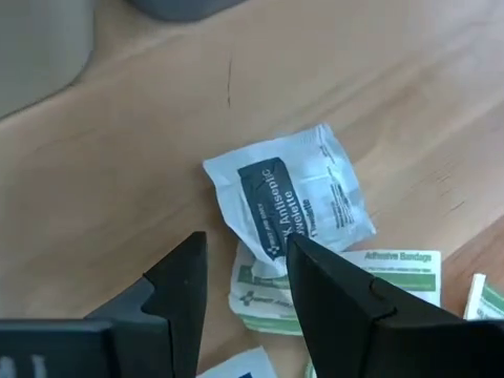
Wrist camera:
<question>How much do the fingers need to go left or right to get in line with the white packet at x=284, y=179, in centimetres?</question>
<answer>1.4 centimetres right</answer>
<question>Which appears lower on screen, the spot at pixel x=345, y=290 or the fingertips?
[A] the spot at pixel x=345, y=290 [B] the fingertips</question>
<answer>A</answer>
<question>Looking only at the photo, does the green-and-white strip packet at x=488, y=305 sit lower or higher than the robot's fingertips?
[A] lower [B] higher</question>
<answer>A</answer>
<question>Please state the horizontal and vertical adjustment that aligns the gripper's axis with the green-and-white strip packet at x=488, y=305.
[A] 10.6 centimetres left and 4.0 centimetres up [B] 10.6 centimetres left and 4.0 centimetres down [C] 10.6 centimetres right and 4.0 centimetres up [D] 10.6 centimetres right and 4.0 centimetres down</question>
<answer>D</answer>
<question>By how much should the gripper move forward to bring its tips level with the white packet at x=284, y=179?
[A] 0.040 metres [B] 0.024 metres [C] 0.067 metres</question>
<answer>B</answer>
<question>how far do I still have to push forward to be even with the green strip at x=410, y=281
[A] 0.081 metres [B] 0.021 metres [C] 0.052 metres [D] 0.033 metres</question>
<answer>B</answer>
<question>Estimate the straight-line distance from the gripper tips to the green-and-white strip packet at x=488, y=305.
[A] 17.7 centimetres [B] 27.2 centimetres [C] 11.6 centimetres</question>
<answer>C</answer>
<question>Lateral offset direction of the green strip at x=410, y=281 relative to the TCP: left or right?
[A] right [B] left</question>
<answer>A</answer>
